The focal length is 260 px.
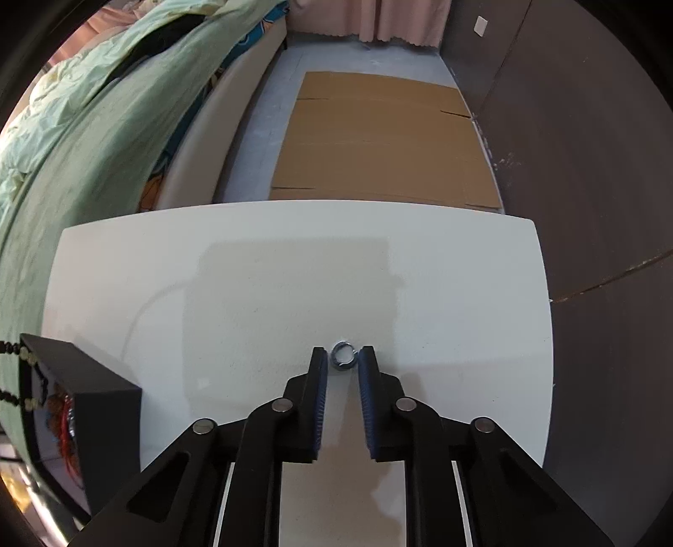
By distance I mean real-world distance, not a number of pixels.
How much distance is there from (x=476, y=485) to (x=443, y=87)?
4.237 feet

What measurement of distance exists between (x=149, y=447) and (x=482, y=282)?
0.780ft

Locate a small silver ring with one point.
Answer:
(344, 357)

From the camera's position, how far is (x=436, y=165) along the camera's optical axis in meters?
0.693

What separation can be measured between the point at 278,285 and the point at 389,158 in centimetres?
70.7

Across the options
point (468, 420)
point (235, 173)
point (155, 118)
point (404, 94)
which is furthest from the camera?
point (404, 94)

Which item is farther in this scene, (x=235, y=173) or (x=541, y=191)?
(x=235, y=173)

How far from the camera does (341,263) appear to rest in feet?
0.463

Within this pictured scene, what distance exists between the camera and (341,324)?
0.437ft

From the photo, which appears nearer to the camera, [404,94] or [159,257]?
[159,257]

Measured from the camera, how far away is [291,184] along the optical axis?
2.224ft

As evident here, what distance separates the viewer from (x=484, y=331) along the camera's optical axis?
0.424 feet

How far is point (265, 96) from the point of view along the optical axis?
30.92 inches

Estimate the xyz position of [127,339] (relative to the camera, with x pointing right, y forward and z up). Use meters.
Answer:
(-0.145, 0.130, -0.034)

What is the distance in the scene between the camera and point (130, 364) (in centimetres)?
12.6

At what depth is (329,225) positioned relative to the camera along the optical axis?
14.7 cm

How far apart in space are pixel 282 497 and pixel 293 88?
3.794 ft

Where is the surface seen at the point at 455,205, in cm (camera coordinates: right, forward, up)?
(32.8, 65.9, 23.9)
